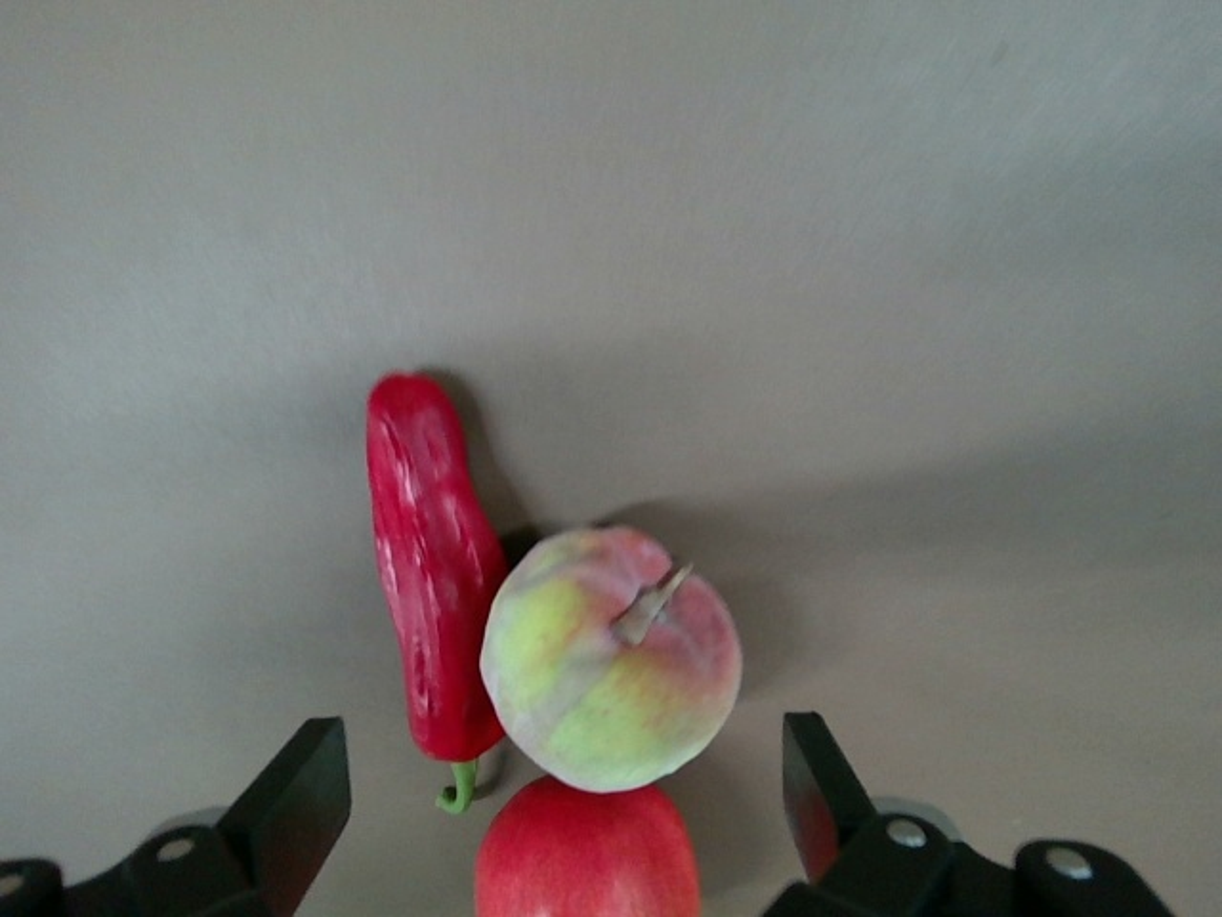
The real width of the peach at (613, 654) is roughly 0.078 m.
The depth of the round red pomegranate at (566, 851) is 0.240 m.
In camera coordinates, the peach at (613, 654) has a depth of 0.211 m.
